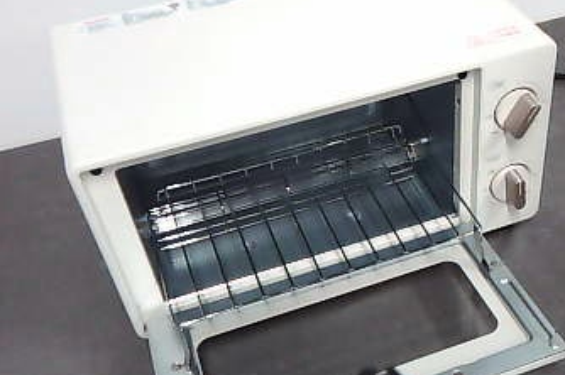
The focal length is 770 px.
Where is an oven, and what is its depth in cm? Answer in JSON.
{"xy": [291, 146], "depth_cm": 74.7}
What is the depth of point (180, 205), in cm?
71.0
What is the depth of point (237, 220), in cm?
70.0
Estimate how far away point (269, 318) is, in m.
0.661
